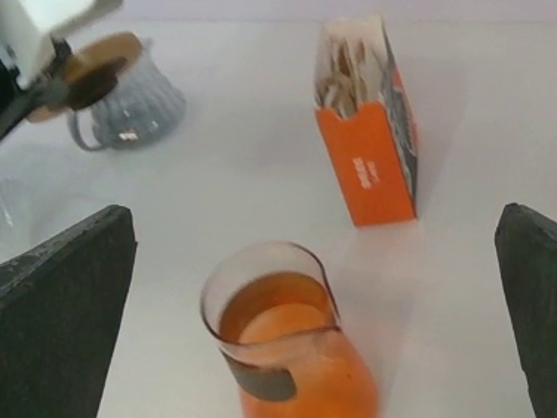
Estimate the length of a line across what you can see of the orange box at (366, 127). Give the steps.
Actual size: about 18.3 cm
Edge pixels: (335, 21), (395, 221)
Apparent size = sqrt((395 - 335)^2 + (221 - 21)^2) = 209 px
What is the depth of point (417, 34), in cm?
76.7
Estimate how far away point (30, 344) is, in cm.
9.4
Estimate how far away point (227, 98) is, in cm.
74.3
